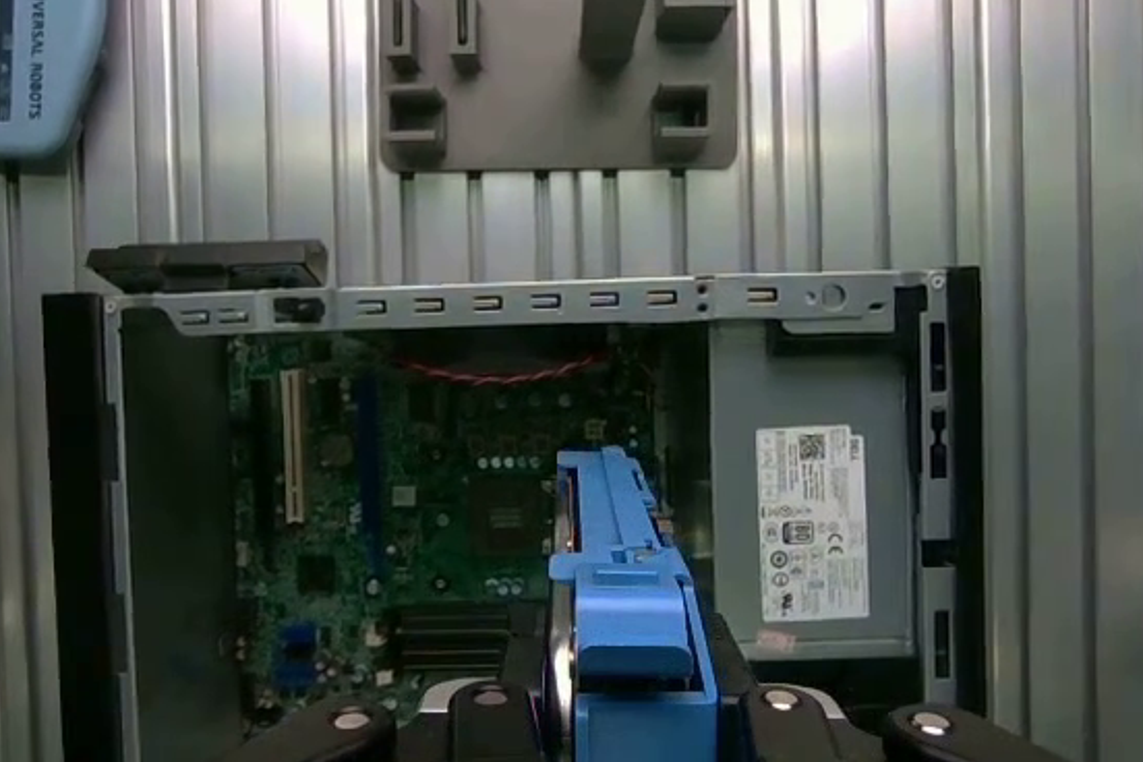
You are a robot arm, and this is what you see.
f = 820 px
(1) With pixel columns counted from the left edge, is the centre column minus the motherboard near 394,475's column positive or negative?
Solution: Positive
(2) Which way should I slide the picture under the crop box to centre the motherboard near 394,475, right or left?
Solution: Right
